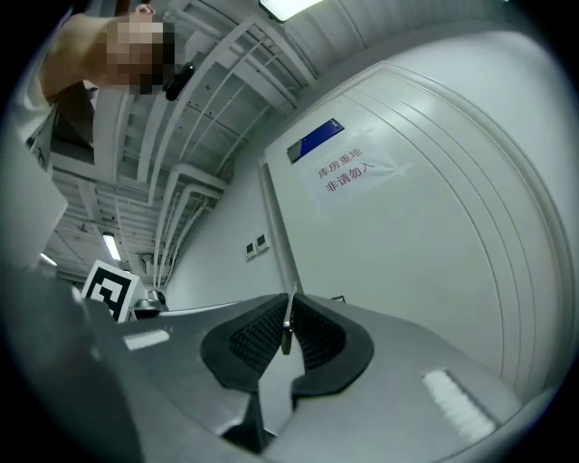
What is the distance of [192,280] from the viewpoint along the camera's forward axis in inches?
53.15

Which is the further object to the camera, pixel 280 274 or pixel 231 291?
pixel 231 291

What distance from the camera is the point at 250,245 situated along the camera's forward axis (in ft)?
2.499

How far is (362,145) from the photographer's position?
42.3 centimetres

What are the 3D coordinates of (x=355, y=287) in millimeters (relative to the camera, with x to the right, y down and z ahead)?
(174, 166, 349)

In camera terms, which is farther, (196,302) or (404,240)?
(196,302)

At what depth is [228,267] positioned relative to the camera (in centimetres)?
87.8

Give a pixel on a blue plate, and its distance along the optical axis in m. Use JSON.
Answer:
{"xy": [317, 140], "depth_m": 0.543}

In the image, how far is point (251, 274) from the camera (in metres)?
0.718

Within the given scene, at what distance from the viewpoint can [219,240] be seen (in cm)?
103.7

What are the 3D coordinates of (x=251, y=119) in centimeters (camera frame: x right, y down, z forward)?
(-35.8, -94.2, 96.4)

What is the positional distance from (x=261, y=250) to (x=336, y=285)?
43.4cm

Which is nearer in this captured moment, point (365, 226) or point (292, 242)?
point (365, 226)

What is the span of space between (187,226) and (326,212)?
164.8 centimetres

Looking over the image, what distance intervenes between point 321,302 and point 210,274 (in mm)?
1267

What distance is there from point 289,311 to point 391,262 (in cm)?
34.1

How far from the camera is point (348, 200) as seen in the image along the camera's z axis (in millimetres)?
417

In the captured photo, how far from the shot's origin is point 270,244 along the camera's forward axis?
2.197 feet
